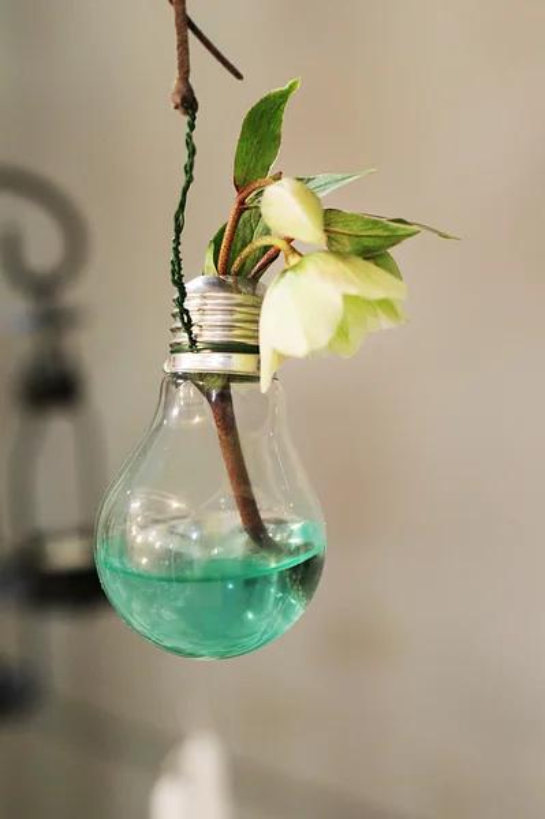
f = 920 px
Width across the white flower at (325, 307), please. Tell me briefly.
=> About 3.5 cm.
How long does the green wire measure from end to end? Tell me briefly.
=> Somewhere around 6.0 cm.
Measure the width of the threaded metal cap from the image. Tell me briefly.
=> Approximately 2.8 cm.
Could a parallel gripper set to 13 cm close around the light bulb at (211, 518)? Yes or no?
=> yes
